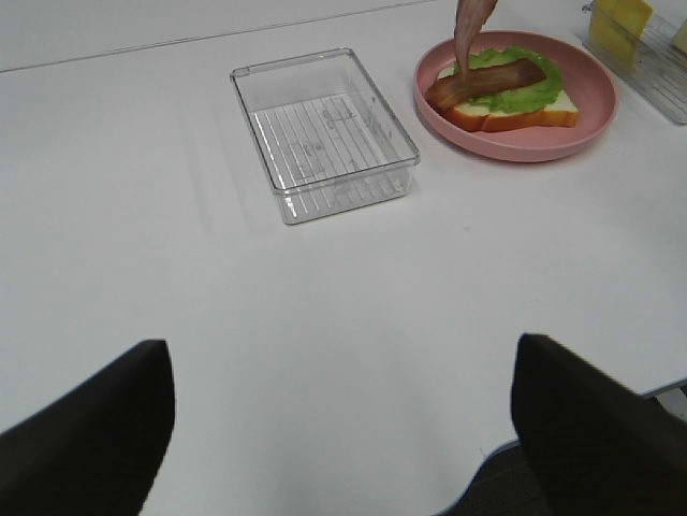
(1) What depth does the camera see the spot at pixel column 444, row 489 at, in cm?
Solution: 33.2 cm
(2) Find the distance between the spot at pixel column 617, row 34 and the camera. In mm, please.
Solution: 604 mm
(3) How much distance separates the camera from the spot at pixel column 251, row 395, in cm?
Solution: 37.1 cm
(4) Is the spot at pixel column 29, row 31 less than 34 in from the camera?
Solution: Yep
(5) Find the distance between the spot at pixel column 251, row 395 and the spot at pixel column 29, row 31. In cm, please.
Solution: 59.0 cm
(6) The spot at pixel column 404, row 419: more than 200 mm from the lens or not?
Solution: Yep
